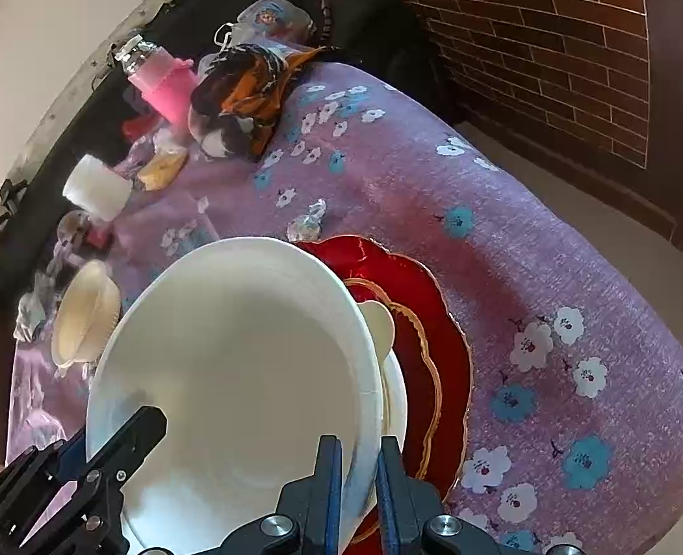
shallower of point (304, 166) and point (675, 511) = point (675, 511)
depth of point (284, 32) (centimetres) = 110.5
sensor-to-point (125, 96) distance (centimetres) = 58.6
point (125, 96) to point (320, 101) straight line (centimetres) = 43.4
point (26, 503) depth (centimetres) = 12.7
